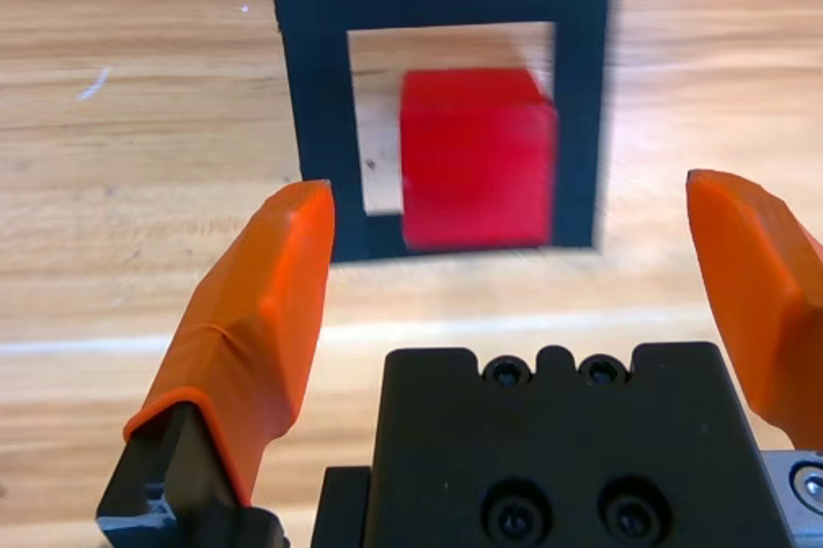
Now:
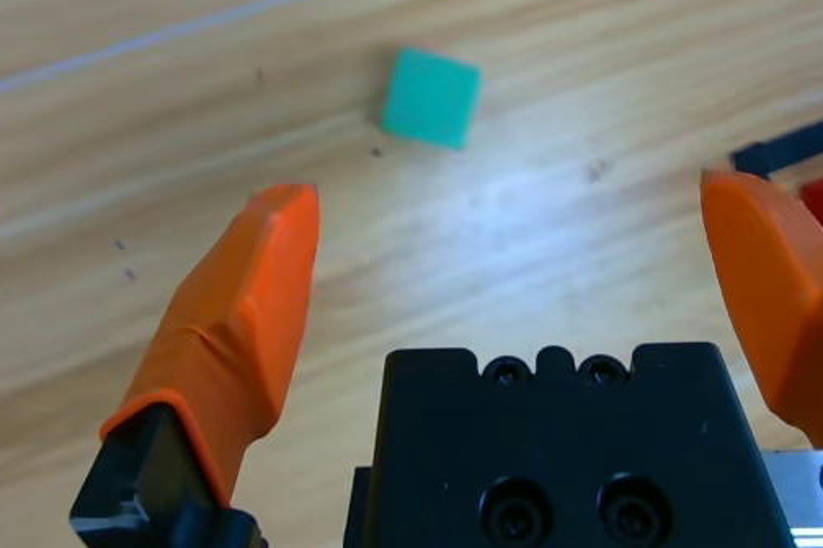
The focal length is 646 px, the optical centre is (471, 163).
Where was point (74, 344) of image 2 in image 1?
out of view
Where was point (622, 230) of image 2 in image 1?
[34, 44]
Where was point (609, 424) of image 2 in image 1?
on the gripper
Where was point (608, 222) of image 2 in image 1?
[4, 20]
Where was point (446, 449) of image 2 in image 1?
on the gripper
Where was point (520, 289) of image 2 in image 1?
out of view
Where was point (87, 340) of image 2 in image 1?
out of view
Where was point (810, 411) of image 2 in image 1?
on the gripper
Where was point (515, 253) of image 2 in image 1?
out of view
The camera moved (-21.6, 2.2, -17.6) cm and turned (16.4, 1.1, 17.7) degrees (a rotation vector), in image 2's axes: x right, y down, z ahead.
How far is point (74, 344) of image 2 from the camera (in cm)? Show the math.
In image 1: out of view, so can't triangulate
Estimated depth ≈ 32.1 cm
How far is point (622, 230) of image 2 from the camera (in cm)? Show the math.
In image 1: (34, 44)
Lens distortion: small
Corrected for the turn = (34, 44) rotated by (-16.4, -1.1, -17.7) degrees = (20, 372)
Disparity in x = 20 - 622 = -602 px
Pixels from centre = 20 - 471 = -451 px
Depth = (focal length * move right - pixels from centre * move ahead) / disparity = (646 * (-21.6) - (-451) * (-17.6)) / (-602) = (-13953.6 - 7937.6) / (-602) = -21891.2 / (-602) = 36.4 cm
